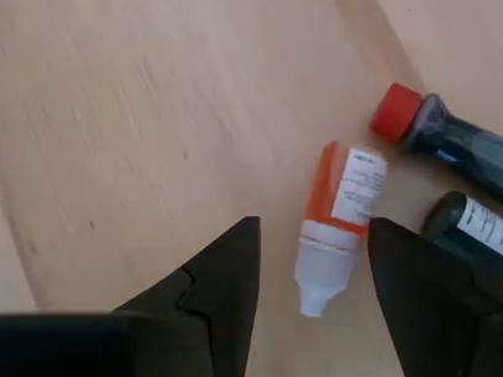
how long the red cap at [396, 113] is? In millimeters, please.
16
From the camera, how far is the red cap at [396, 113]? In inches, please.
4
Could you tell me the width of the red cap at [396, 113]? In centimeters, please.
1
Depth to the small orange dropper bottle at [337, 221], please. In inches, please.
4
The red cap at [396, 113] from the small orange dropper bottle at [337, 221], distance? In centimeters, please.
4
